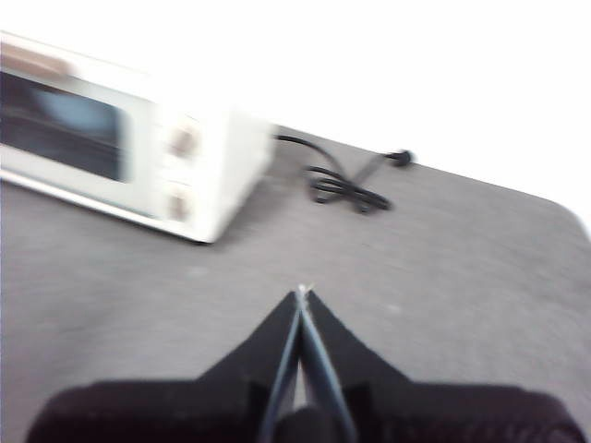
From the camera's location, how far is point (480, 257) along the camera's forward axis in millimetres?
594

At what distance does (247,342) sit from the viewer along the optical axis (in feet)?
0.305

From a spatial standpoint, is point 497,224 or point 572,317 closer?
point 572,317

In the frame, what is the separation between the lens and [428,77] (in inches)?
27.37

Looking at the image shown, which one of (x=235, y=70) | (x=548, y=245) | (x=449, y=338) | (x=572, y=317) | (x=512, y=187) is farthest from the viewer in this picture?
(x=512, y=187)

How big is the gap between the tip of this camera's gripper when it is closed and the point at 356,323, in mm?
333

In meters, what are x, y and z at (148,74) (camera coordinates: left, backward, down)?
(0.132, -0.358, -0.125)

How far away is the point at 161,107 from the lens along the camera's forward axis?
14.68 inches

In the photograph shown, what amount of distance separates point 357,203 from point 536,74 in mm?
353

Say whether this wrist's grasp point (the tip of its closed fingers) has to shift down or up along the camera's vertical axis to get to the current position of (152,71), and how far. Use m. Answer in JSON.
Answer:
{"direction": "up", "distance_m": 0.153}

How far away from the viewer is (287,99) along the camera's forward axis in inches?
30.59

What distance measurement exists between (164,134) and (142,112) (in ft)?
0.089

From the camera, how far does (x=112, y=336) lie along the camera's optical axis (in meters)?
0.376

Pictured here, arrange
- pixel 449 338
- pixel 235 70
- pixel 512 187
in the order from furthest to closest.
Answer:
pixel 512 187
pixel 449 338
pixel 235 70

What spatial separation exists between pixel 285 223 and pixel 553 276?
387 mm

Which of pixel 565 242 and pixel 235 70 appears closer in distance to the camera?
pixel 235 70

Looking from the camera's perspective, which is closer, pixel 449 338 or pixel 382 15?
pixel 449 338

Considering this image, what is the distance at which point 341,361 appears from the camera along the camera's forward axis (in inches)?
3.36

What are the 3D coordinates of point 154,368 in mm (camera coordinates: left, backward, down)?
(128, -361, 129)

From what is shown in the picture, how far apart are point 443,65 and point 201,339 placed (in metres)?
0.565

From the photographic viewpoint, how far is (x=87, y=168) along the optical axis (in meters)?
0.448

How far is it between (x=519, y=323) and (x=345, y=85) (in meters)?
0.469

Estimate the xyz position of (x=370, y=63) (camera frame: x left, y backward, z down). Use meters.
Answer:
(-0.114, -0.705, -0.265)

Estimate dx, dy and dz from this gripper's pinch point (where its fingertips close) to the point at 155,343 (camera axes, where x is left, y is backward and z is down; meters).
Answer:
(0.134, -0.246, 0.087)

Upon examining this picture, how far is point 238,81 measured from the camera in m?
0.385

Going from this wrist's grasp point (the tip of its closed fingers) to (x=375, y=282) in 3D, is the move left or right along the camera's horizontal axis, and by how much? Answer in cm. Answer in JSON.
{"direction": "right", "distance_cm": 8.9}

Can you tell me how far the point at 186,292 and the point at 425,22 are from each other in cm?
54.1
